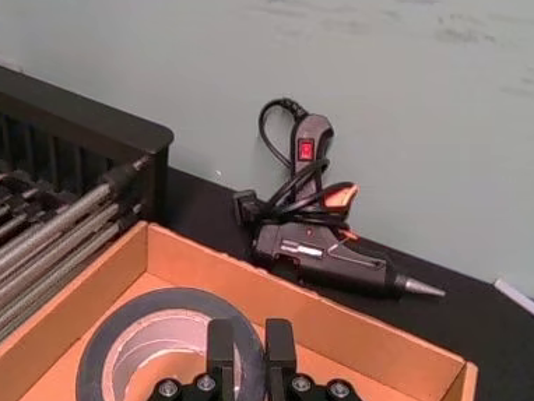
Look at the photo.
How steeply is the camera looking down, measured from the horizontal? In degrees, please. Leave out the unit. 35
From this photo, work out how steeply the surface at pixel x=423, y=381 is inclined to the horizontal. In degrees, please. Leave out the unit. 86
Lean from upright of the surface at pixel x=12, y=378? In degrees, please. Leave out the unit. 1
